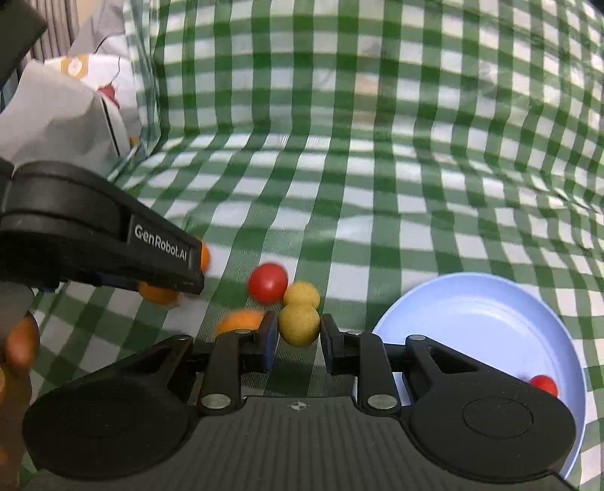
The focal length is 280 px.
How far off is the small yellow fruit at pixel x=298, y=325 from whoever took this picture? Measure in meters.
0.130
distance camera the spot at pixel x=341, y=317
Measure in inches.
8.0
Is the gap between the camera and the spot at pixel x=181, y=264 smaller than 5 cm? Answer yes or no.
no
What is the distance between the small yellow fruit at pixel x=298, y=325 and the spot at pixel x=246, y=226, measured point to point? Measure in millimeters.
148
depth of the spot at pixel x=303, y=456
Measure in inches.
1.6
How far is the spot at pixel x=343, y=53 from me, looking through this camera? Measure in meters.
0.308
